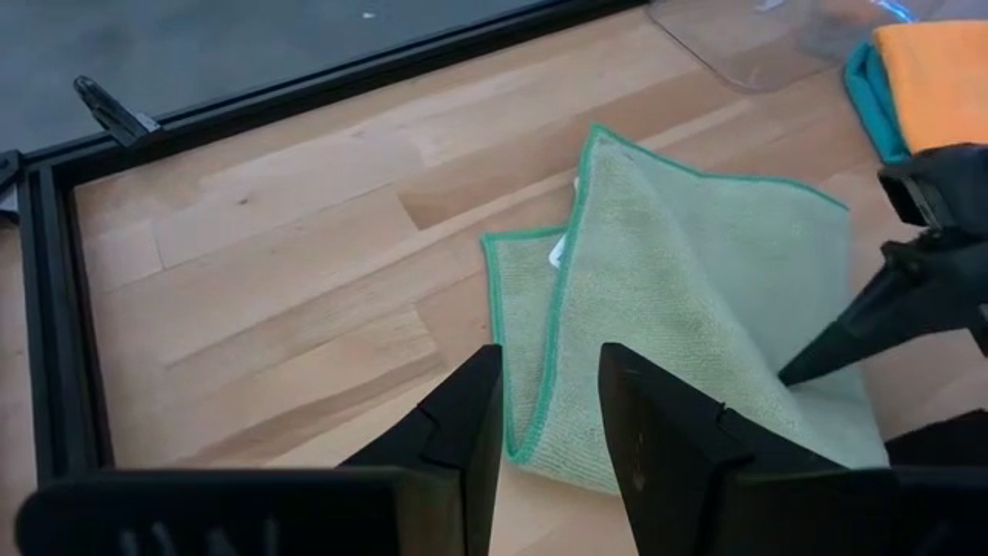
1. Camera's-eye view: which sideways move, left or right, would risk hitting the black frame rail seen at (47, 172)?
left
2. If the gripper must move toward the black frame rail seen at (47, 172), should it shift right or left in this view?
left
